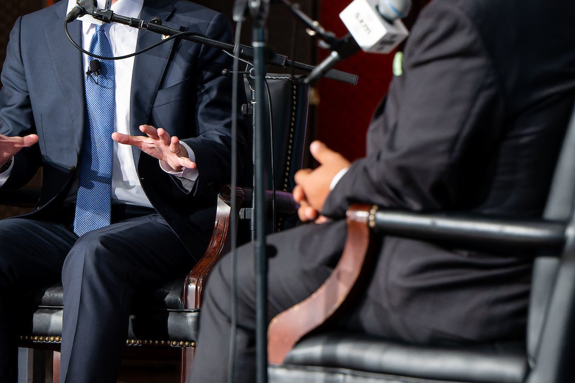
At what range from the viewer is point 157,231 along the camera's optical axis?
607 cm

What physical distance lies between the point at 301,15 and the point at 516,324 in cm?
54

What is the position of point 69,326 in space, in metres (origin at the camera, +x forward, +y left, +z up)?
(5.76, 0.45, -0.28)

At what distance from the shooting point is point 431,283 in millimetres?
3999

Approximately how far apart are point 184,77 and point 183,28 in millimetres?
268

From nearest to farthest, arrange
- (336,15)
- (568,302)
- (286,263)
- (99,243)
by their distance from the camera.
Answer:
(568,302) → (286,263) → (99,243) → (336,15)

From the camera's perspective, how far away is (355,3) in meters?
4.07

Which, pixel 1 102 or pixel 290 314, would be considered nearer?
pixel 290 314

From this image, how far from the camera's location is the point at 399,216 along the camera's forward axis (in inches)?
154

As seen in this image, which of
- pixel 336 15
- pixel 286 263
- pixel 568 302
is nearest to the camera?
pixel 568 302

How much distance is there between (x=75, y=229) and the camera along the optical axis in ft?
20.8

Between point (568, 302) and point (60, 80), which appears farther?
point (60, 80)

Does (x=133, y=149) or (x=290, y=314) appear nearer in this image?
(x=290, y=314)

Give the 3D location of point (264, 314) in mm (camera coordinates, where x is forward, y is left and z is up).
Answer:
(3880, 32, -171)

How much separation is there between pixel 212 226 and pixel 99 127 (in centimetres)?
38

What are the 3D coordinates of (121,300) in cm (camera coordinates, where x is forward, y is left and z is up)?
(575, 34, -22)

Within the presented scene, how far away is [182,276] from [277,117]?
68 cm

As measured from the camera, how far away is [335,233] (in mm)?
4374

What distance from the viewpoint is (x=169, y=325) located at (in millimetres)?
5869

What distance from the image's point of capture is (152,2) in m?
6.68

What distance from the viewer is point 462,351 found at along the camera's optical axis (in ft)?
12.7

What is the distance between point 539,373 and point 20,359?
3.44 m

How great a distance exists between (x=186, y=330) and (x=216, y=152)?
43 cm
